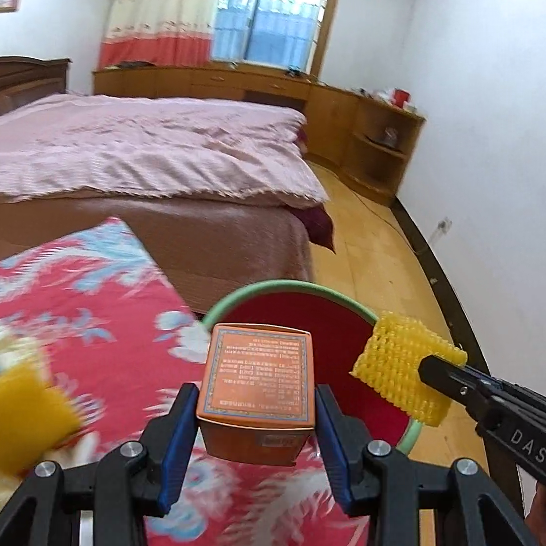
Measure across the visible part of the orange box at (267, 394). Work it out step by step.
Real size ≈ 4.2 cm
Edge pixels: (201, 389), (314, 399)
Size in pixels = √((314 − 201)² + (399 − 389)²) = 113 px
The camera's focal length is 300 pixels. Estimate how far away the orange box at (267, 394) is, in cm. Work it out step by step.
Depth = focal length × real size ÷ size in pixels = 300 × 4.2 ÷ 113 = 11.2 cm
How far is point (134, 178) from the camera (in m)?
0.664
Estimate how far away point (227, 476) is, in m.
0.181
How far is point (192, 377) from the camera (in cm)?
23.2
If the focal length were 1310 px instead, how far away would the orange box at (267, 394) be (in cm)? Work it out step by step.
Depth = focal length × real size ÷ size in pixels = 1310 × 4.2 ÷ 113 = 48.7 cm
